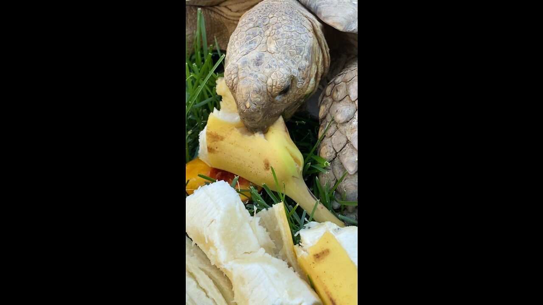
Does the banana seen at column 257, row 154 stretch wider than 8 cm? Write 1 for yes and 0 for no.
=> 0
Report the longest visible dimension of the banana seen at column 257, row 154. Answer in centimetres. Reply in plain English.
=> I make the banana seen at column 257, row 154 about 11.0 cm.
